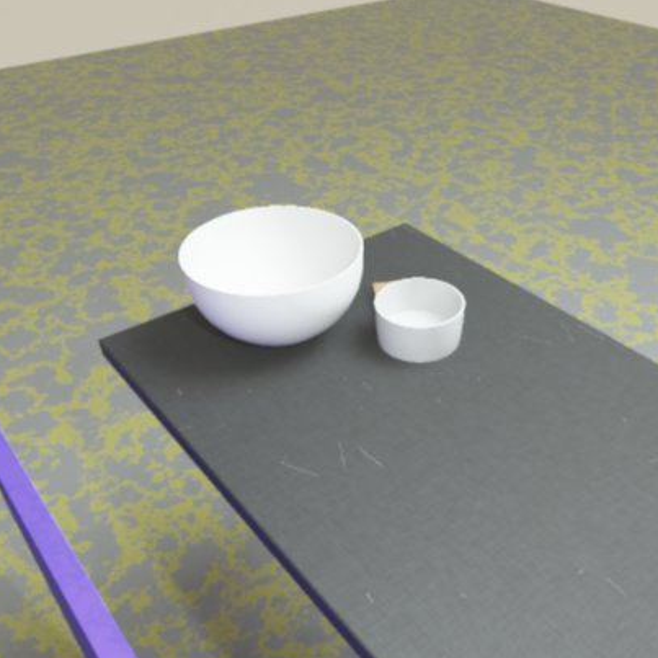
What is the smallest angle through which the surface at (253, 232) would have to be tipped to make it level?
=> roughly 82°
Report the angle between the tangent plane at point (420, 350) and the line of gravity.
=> roughly 5°
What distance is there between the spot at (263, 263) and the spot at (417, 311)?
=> roughly 9.3 inches
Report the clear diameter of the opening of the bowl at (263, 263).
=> roughly 9.1 inches
